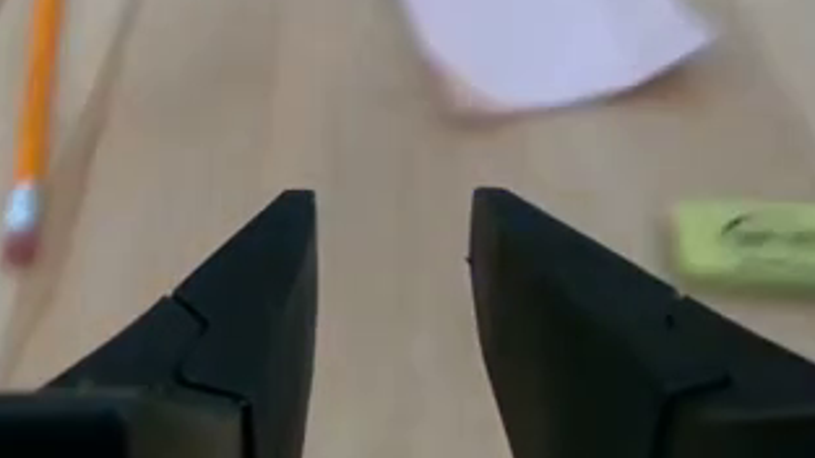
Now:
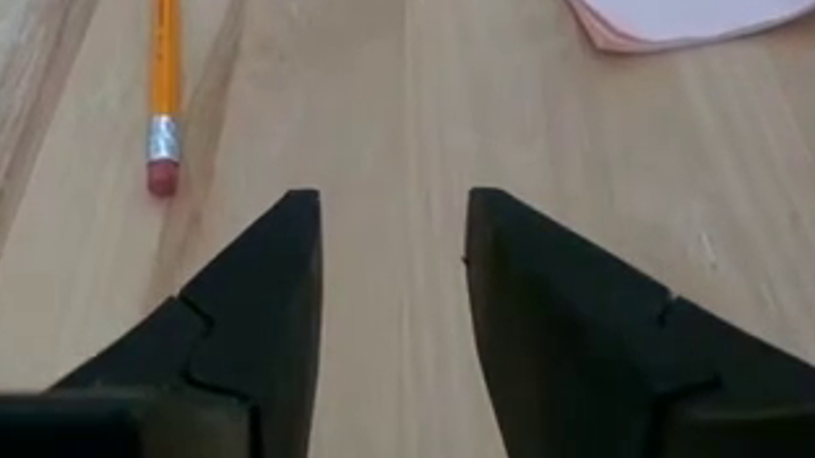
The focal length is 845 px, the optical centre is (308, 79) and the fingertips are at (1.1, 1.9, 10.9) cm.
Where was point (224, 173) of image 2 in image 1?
[83, 244]
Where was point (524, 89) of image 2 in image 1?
[383, 154]
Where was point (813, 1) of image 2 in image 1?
[657, 68]
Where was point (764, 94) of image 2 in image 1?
[606, 160]
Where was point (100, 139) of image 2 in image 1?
out of view
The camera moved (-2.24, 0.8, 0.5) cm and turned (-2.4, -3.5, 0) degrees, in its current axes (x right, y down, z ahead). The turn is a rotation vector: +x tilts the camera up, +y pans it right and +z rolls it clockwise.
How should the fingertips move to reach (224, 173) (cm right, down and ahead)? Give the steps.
Match in image 1: (83, 244)
Lens distortion: small
Without the rotation = (83, 244) rotated by (2.4, 3.5, 0) degrees = (139, 205)
Parallax in x = 139 - 224 = -85 px
Pixels from centre = 139 - 308 = -169 px
Depth = (focal length * move right - pixels from centre * move ahead) / parallax = (845 * (-2.24) - (-169) * 0.5) / (-85) = (-1892.8 - (-84.5)) / (-85) = -1808.3 / (-85) = 21.3 cm
Right of the camera = (x - centre x) * depth / focal length = (224 - 308) * 21.3 / 845 = -2.1 cm
Down from the camera = (y - centre y) * depth / focal length = (173 - 79) * 21.3 / 845 = 2.4 cm
Offset = (right, down, depth) - fingertips = (-2.1, 2.4, 21.3) - (1.1, 1.9, 10.9) = (-3.2, 0.5, 10.4) cm
Between the fingers? no
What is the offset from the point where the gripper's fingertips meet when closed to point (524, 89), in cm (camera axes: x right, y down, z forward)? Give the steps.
Match in image 1: (383, 154)
Lens distortion: small
Without the rotation = (383, 154) rotated by (2.4, 3.5, 0) degrees = (435, 119)
Parallax in x = 435 - 524 = -89 px
Pixels from centre = 435 - 308 = 127 px
Depth = (focal length * move right - pixels from centre * move ahead) / parallax = (845 * (-2.24) - 127 * 0.5) / (-89) = (-1892.8 - 63.5) / (-89) = -1956.3 / (-89) = 22.0 cm
Right of the camera = (x - centre x) * depth / focal length = (524 - 308) * 22.0 / 845 = 5.6 cm
Down from the camera = (y - centre y) * depth / focal length = (89 - 79) * 22.0 / 845 = 0.3 cm
Offset = (right, down, depth) - fingertips = (5.6, 0.3, 22.0) - (1.1, 1.9, 10.9) = (4.5, -1.6, 11.1) cm
Between the fingers? no
